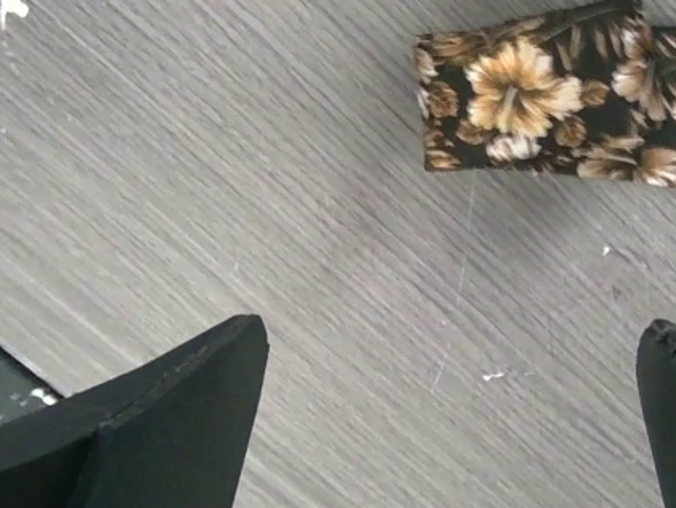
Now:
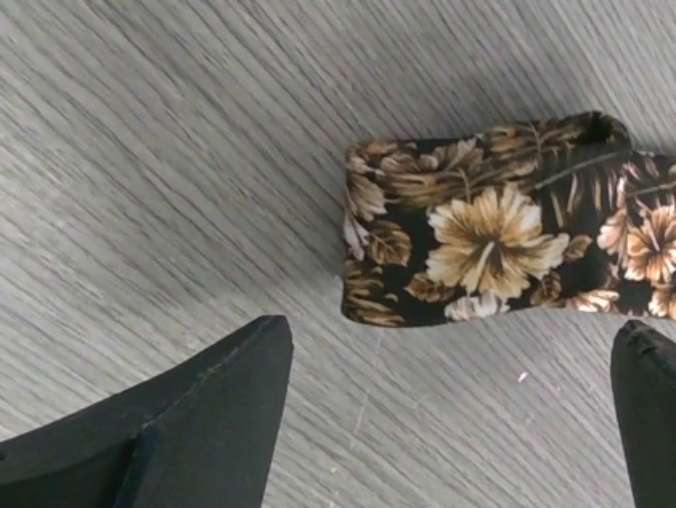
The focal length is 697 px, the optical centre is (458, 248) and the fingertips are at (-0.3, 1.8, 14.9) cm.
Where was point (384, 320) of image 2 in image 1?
[447, 164]
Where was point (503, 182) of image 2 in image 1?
[516, 37]
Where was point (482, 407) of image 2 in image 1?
[570, 277]
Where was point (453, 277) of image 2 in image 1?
[489, 121]
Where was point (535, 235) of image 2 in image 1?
[548, 79]
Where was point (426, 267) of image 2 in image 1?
[468, 114]
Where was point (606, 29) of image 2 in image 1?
out of view
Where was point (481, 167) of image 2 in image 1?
[501, 28]
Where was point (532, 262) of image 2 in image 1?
[549, 103]
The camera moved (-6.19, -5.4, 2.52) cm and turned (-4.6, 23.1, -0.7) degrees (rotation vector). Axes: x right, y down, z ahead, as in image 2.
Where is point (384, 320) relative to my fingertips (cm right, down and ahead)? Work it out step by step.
In image 1: (447, 164)
Lens distortion: small
With the camera's turn undone = (447, 164) rotated by (4.6, -23.1, 0.7) degrees = (147, 93)
Disparity in x = 147 − 384 = -237 px
Pixels from centre = 147 − 458 = -311 px
Depth = (focal length × move right − pixels from centre × move ahead) / disparity = (697 × (-6.19) − (-311) × 2.52) / (-237) = (-4314.43 − (-783.72)) / (-237) = -3530.71 / (-237) = 14.9 cm
Right of the camera = (x − centre x) × depth / focal length = (384 − 458) × 14.9 / 697 = -1.6 cm
Down from the camera = (y − centre y) × depth / focal length = (320 − 248) × 14.9 / 697 = 1.5 cm
From the fingertips = (right, down, depth) − fingertips = (-1.6, 1.5, 14.9) − (-0.3, 1.8, 14.9) = (-1.3, -0.3, 0.0) cm
Between the fingers? yes
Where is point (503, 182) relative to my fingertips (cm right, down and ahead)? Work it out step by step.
In image 1: (516, 37)
Lens distortion: small
With the camera's turn undone = (516, 37) rotated by (4.6, -23.1, 0.7) degrees = (227, -40)
Disparity in x = 227 − 503 = -276 px
Pixels from centre = 227 − 458 = -231 px
Depth = (focal length × move right − pixels from centre × move ahead) / disparity = (697 × (-6.19) − (-231) × 2.52) / (-276) = (-4314.43 − (-582.12)) / (-276) = -3732.31 / (-276) = 13.5 cm
Right of the camera = (x − centre x) × depth / focal length = (503 − 458) × 13.5 / 697 = 0.9 cm
Down from the camera = (y − centre y) × depth / focal length = (182 − 248) × 13.5 / 697 = -1.3 cm
From the fingertips = (right, down, depth) − fingertips = (0.9, -1.3, 13.5) − (-0.3, 1.8, 14.9) = (1.2, -3.1, -1.4) cm
Between the fingers? no
